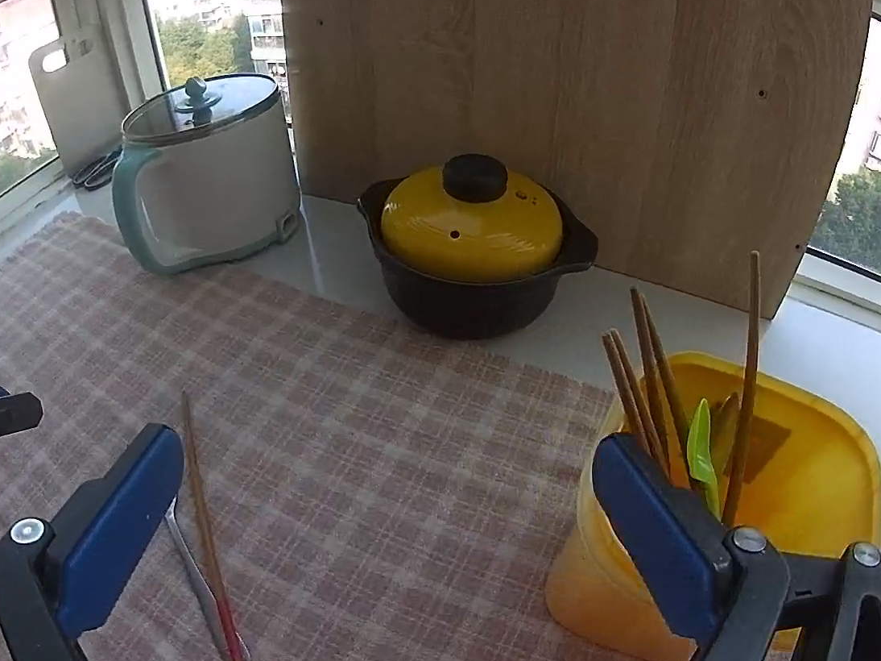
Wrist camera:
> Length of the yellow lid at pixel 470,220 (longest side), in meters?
About 0.142 m, I think.
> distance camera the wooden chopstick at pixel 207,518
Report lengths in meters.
Depth: 0.288 m.
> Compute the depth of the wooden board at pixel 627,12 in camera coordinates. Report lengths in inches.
Approximately 12.3 in.
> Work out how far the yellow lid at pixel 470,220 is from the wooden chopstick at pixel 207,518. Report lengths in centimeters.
Straight line: 27.7 cm.
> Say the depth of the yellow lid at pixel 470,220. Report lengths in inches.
Depth: 13.9 in.
